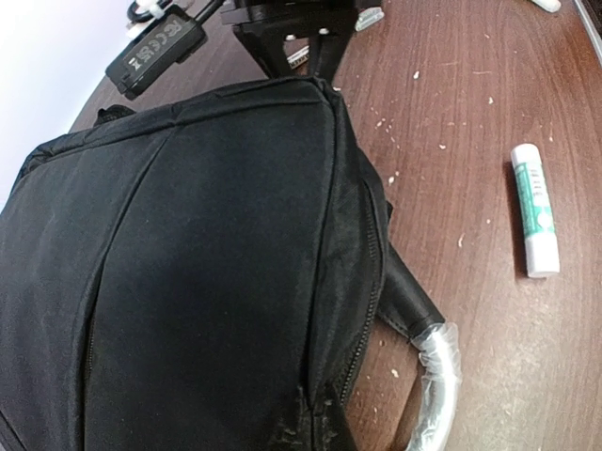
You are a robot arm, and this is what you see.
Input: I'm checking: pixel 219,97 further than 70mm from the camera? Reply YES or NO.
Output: YES
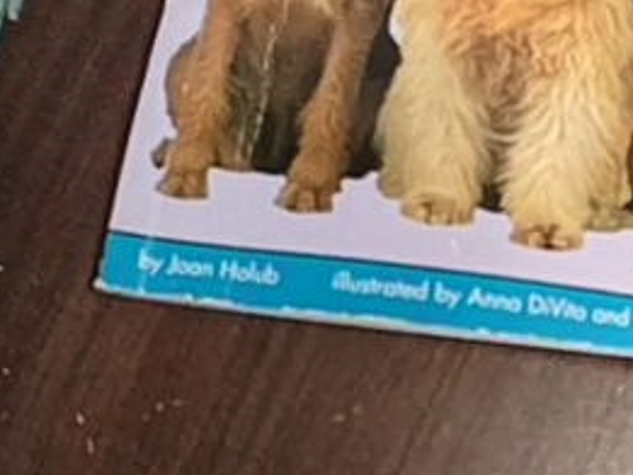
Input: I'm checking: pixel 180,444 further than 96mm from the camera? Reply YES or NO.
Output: YES
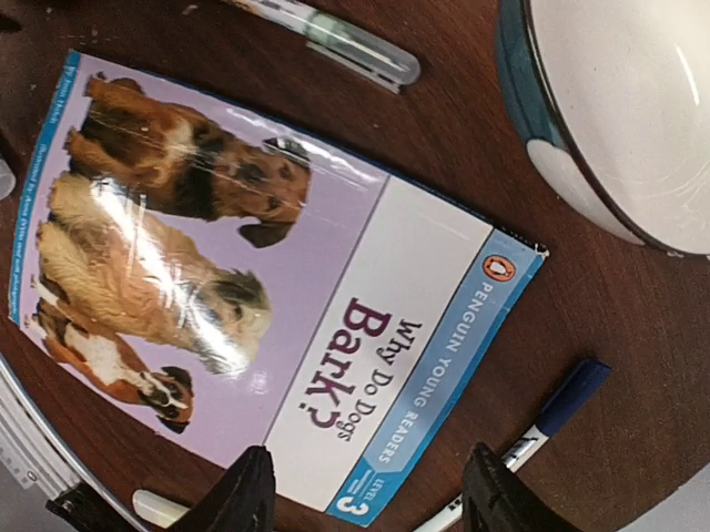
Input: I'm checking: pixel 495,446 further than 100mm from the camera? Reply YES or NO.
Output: YES
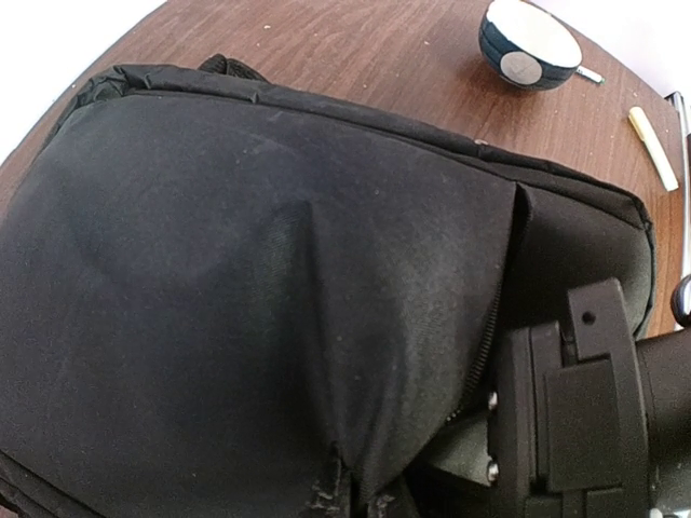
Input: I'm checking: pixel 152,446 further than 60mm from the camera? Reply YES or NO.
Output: YES
